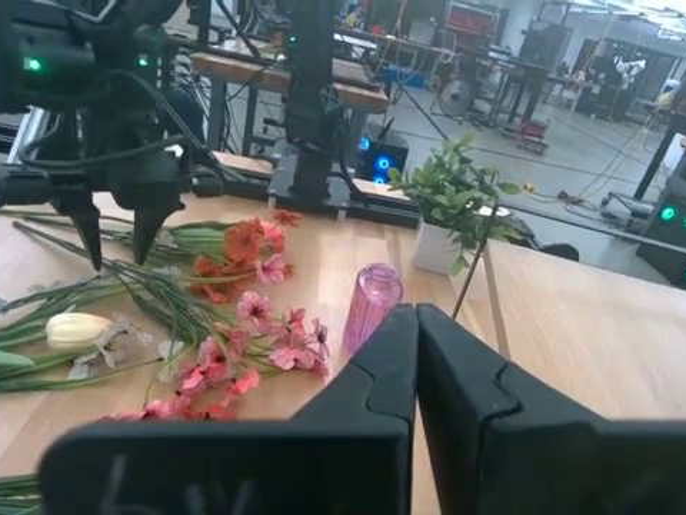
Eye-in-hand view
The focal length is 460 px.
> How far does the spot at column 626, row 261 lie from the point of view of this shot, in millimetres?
Around 3037 millimetres.
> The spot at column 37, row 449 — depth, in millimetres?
The depth is 304 millimetres.
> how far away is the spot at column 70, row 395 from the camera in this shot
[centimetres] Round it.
Roughly 35 centimetres from the viewpoint.
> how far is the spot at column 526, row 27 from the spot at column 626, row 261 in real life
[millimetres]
My estimate is 2587 millimetres.
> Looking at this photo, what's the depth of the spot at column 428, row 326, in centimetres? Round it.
Depth: 9 centimetres.
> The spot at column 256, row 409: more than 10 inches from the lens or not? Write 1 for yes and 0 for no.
1
